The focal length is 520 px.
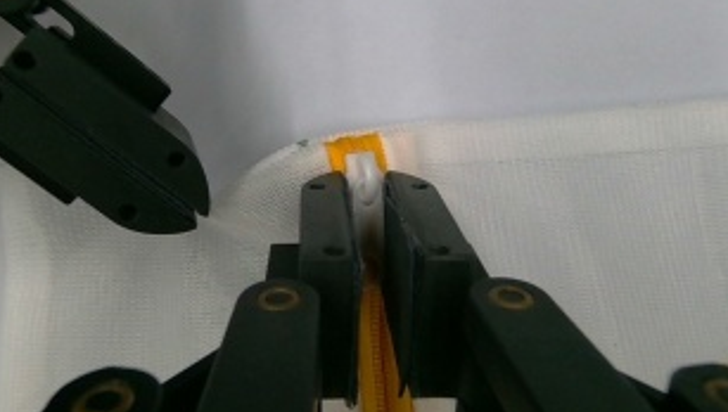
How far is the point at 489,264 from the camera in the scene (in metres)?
0.119

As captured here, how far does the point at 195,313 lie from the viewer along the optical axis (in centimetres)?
12.0

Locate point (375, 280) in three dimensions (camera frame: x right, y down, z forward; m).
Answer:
(0.002, 0.014, 0.096)

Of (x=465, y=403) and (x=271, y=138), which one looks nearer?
(x=465, y=403)

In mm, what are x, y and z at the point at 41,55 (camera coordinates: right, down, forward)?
(-49, -23, 73)

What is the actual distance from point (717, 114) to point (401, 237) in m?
0.090

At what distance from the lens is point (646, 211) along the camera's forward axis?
0.119 metres

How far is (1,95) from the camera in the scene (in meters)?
0.075

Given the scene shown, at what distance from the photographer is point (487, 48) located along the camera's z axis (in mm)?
127

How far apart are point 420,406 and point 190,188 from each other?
2.43 inches

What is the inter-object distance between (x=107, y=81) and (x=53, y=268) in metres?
0.066

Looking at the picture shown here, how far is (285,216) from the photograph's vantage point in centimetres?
10.9

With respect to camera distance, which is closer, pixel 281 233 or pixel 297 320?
pixel 297 320

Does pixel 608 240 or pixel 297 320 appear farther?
pixel 608 240

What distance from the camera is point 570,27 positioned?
127 mm

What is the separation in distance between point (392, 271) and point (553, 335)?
0.099ft

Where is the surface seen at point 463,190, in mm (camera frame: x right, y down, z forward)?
(23, -4, 122)

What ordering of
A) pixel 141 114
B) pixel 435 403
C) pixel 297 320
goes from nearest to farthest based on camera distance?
1. pixel 297 320
2. pixel 141 114
3. pixel 435 403

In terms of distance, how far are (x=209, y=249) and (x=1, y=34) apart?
0.283ft

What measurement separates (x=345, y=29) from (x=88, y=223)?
81 mm

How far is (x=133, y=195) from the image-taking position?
0.281ft

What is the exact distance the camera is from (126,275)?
4.79 inches

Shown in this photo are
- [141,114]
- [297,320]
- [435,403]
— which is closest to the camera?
[297,320]
